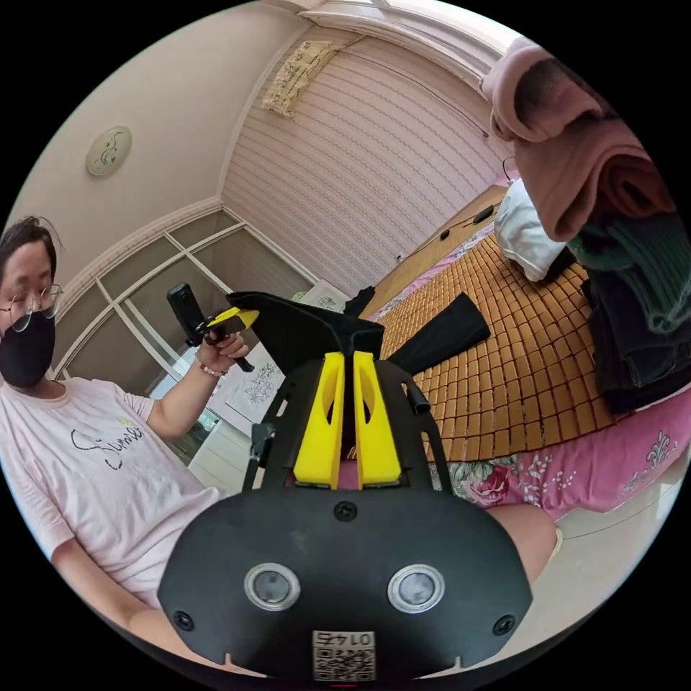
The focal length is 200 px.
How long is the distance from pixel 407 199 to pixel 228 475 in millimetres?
3403

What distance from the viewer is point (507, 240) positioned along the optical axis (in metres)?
0.429

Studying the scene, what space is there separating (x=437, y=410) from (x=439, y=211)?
7.333 ft

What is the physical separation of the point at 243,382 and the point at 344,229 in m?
2.134

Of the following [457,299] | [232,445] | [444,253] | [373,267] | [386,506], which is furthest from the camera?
[373,267]

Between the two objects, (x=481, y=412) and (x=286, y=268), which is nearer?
(x=481, y=412)

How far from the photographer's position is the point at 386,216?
78.69 inches

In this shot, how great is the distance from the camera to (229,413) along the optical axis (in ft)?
5.603

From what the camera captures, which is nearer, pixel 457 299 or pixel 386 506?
pixel 386 506

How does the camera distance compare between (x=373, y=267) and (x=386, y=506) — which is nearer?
(x=386, y=506)

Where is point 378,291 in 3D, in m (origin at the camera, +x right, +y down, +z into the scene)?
(0.385, -0.686, 2.216)

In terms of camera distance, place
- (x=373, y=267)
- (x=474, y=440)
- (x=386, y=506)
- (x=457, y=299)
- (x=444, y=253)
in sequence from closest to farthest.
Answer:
(x=386, y=506) < (x=474, y=440) < (x=457, y=299) < (x=444, y=253) < (x=373, y=267)

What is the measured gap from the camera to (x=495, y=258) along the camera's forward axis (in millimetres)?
627

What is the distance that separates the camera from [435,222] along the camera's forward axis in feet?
6.030

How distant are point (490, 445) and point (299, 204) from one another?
290.6 centimetres

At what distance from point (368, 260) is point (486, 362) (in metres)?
2.397

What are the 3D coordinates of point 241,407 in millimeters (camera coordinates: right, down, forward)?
(-1010, 544, 1781)

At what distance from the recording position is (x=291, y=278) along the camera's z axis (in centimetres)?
283.7

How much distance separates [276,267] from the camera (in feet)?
9.048

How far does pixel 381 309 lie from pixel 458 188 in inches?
62.95

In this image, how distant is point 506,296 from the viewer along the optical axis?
18.71 inches

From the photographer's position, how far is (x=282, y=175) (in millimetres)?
1902

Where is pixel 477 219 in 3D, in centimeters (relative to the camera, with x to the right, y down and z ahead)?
(88.2, -88.1, 100.6)
